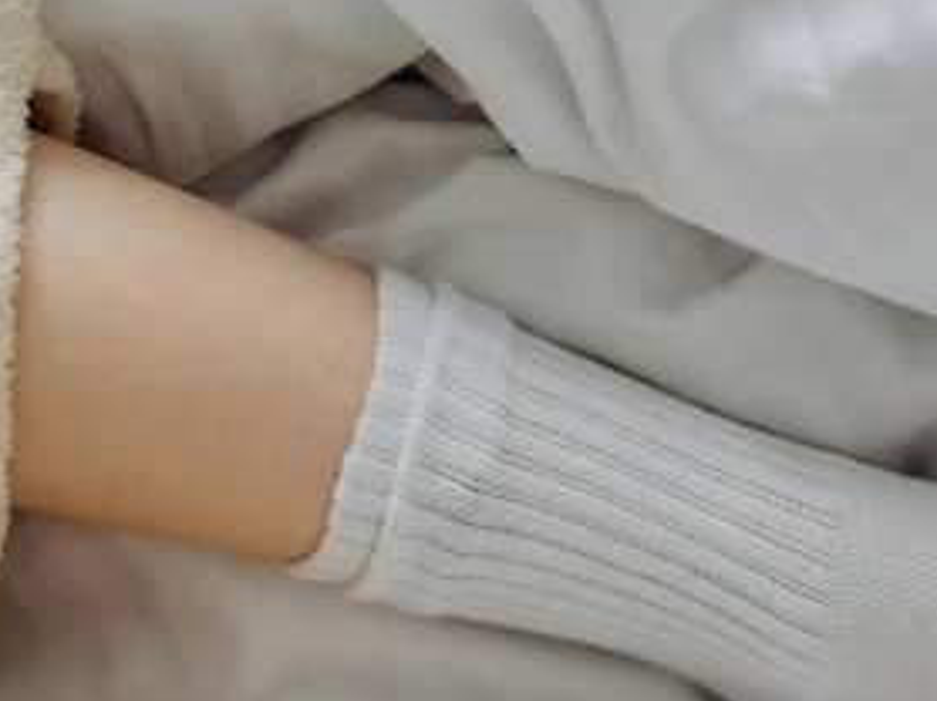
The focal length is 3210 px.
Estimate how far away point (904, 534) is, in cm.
81.3
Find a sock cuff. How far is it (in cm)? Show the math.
Location: (379, 433)
Edge pixels: (338, 581), (416, 281)
Span in the image = sqrt((416 - 338)**2 + (581 - 281)**2) = 310 px
Actual span ~ 7.5 cm
Depth = focal length * actual span / span in the image = 3210 * 7.5 / 310 = 77.7 cm
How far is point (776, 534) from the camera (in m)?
0.81
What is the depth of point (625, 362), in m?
0.82
